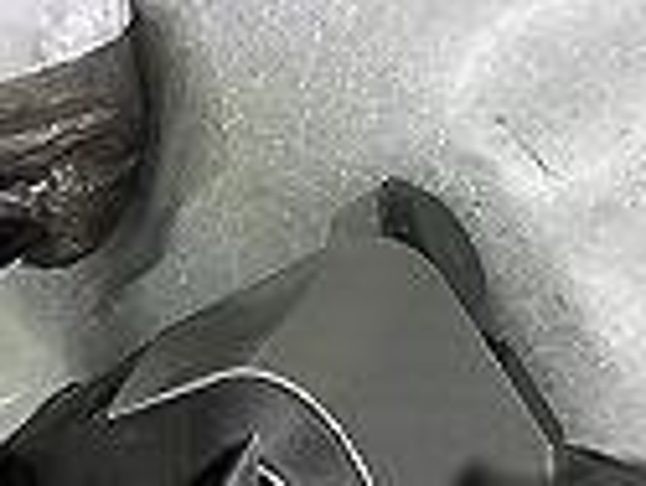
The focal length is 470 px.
**Need depth of pixel [49, 204] from the camera. Tell me briefly.**
The depth is 485 mm.

**From where this photo was taken, how far away is pixel [421, 147]? Tell me briefly.**
Pixel [421, 147] sits about 398 mm away.

**What's the depth of pixel [28, 240] in this frame? Tell me briefly.**
Depth: 510 mm.

